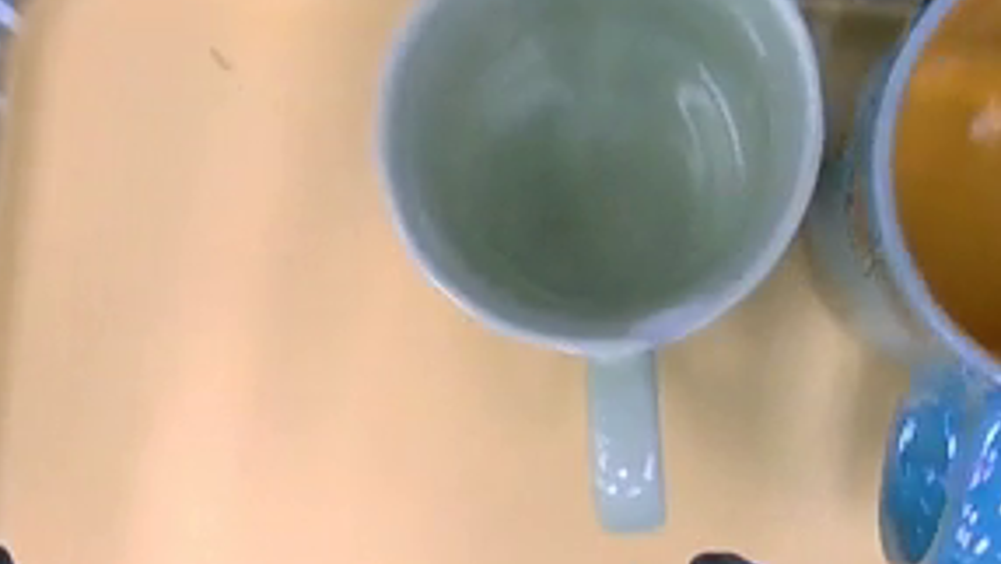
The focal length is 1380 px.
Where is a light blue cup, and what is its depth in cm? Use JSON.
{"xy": [985, 446], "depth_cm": 24.2}
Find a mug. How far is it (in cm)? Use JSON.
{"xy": [603, 110], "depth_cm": 34.6}
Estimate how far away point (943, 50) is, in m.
0.325
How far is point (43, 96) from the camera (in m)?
0.375
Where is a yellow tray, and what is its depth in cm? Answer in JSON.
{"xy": [285, 495], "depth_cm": 37.0}
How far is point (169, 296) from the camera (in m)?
0.373
